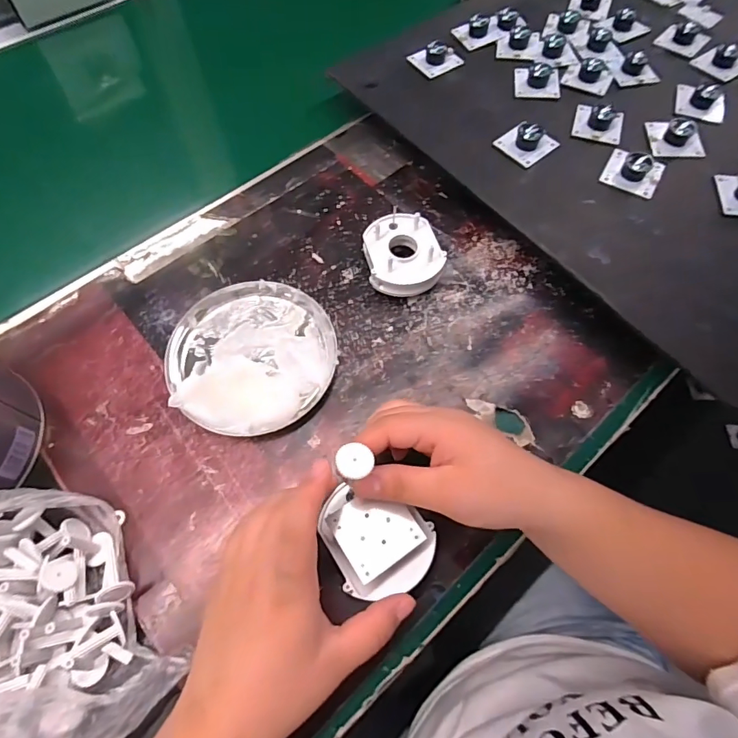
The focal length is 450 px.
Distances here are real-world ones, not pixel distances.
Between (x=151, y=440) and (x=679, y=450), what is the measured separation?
2.890ft

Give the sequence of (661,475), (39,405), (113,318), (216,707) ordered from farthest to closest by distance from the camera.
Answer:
1. (661,475)
2. (113,318)
3. (39,405)
4. (216,707)

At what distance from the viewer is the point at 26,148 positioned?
0.673m

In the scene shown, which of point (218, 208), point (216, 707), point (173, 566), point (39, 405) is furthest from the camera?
point (218, 208)

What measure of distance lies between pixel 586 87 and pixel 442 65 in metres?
0.145

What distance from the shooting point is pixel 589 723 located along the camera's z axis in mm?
243

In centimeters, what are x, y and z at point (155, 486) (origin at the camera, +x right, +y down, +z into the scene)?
(-14.9, 8.2, 31.6)

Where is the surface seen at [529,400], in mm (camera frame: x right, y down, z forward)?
(120, 23, 347)

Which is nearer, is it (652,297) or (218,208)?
(652,297)

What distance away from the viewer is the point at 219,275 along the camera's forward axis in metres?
0.390

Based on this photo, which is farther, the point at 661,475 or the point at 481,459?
the point at 661,475

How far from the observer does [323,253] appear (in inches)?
15.88

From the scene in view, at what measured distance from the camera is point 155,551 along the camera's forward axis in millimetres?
301

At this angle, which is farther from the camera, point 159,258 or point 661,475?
point 661,475

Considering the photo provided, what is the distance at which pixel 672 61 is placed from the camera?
18.77 inches

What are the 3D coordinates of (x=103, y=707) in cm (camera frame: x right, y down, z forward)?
(-14.3, 18.1, 24.8)

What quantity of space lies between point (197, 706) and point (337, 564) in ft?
0.308

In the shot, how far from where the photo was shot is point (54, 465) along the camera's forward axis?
31.9 centimetres

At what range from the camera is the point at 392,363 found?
1.180 ft

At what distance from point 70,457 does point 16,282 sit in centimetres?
65.8

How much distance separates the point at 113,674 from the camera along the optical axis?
26.7 cm

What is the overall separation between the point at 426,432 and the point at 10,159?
31.25 inches

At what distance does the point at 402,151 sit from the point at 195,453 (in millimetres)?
355
